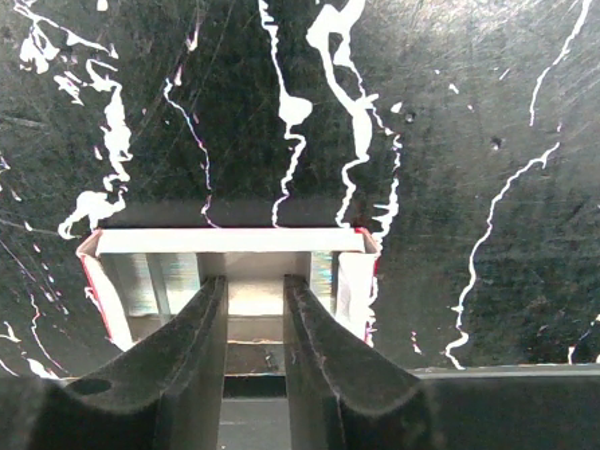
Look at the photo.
Now determine: the spot at pixel [325, 449] or the spot at pixel [341, 261], which is farther from the camera?

Seen from the camera, of the spot at pixel [325, 449] and the spot at pixel [341, 261] the further one is the spot at pixel [341, 261].

Tell me how much more distant the spot at pixel [54, 302] is than the small open box at [234, 245].

The extra depth of the spot at pixel [54, 302] over the small open box at [234, 245] is 0.9 in.

Give the depth of the spot at pixel [546, 71] relative to the camera.

In this image, the depth of the spot at pixel [546, 71] is roughly 4.3 in.

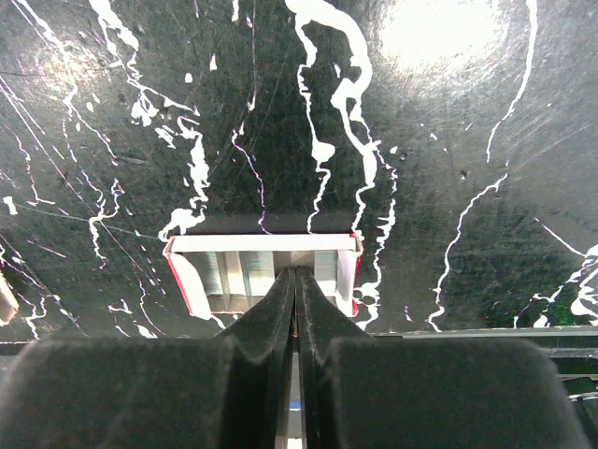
Now determine: the small box at [263, 243] or the spot at pixel [515, 148], which is farther from the camera?

Seen from the camera, of the small box at [263, 243] and the spot at pixel [515, 148] the further one is the small box at [263, 243].

Tell me how much more distant the spot at pixel [366, 214] is than the spot at pixel [66, 65].

The extra depth of the spot at pixel [366, 214] over the spot at pixel [66, 65] is 1.2 in.

Give the depth of the glossy black table at [439, 38] relative to the camera.

In this image, the depth of the glossy black table at [439, 38] is roughly 3.6 in.

